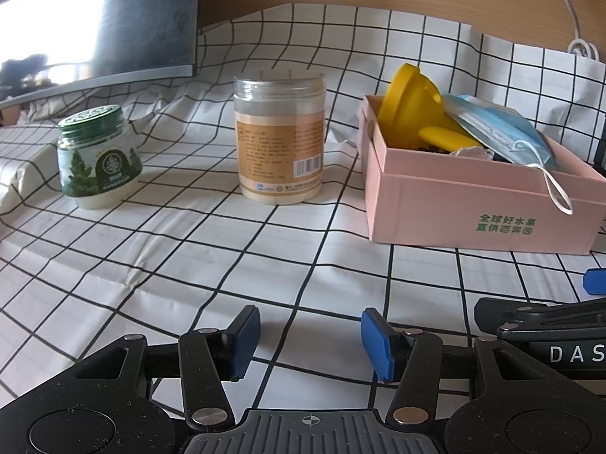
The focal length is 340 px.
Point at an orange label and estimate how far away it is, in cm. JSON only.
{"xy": [281, 141], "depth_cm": 24.9}
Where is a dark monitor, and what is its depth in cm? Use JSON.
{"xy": [81, 12], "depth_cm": 34.6}
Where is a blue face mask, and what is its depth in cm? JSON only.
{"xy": [504, 131], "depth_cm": 23.8}
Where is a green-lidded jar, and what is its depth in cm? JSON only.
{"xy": [98, 157], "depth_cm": 26.4}
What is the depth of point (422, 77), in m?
0.268
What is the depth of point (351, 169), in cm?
33.8
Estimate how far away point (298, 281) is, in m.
0.212
